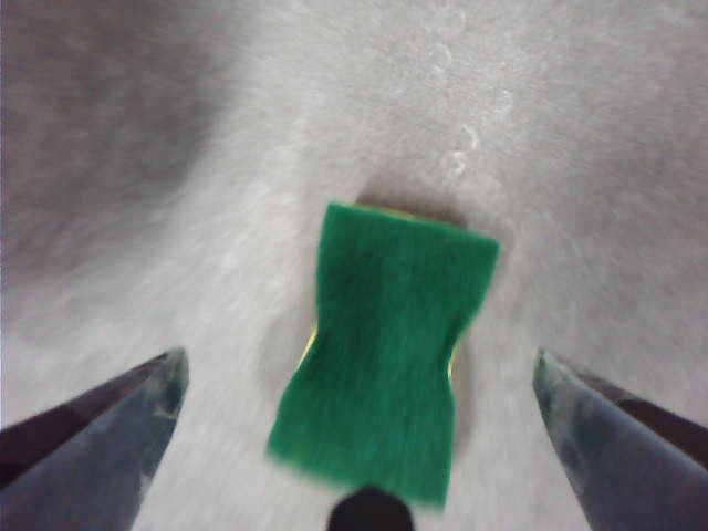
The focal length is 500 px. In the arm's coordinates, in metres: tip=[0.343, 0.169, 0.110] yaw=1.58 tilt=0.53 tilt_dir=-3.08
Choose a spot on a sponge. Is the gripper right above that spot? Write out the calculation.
Sponge: at (387, 354)
Where the gripper would land: (368, 370)
Offset right in the image ~ 0.007 m
Offset up in the image ~ 0.006 m
Image right, in the arm's axes = (cos(yaw), sin(yaw)) = (cos(1.58), sin(1.58)) = (-0.009, 1.000)
Image up, in the arm's axes = (-sin(yaw), cos(yaw)) = (-1.000, -0.009)
Move = offset right * image right + offset up * image up = 0.007 * (-0.009, 1.000) + 0.006 * (-1.000, -0.009) = (-0.006, 0.007) m
New position = tip + move = (0.343, 0.169) + (-0.006, 0.007) = (0.337, 0.176) m
Length of the move = sqrt((-0.006)**2 + 0.007**2) = 0.009 m
Lined up (within 0.02 m)? 0.009 < 0.02, so yes
